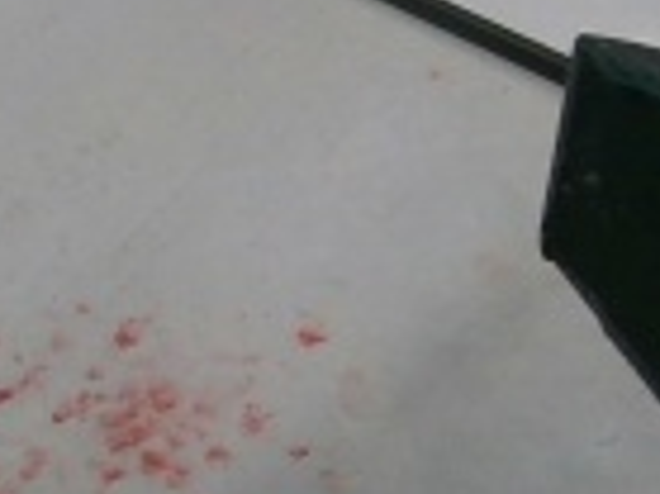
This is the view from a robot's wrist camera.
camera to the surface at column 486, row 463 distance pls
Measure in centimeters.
16.6 cm
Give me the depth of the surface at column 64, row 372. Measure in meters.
0.179 m
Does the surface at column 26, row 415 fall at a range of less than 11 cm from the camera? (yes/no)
no
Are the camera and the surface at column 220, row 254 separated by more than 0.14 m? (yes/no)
yes
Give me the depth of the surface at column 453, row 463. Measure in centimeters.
16.6 cm
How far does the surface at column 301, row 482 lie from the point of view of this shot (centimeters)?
16.5 cm
